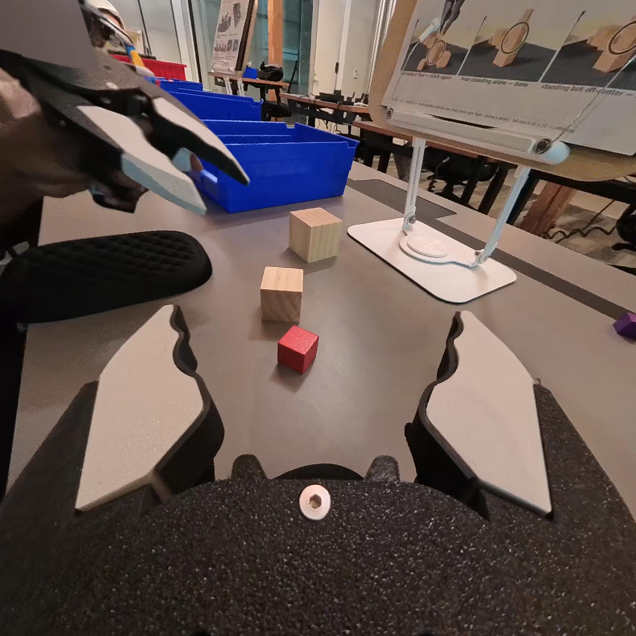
What depth does the camera see the spot at pixel (277, 48) at?
421.0 cm
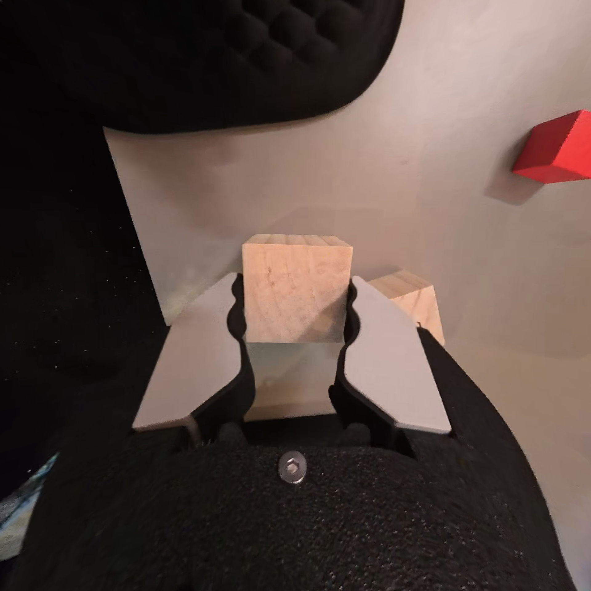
What depth does the camera see the spot at pixel (164, 397) at?
6.6 cm
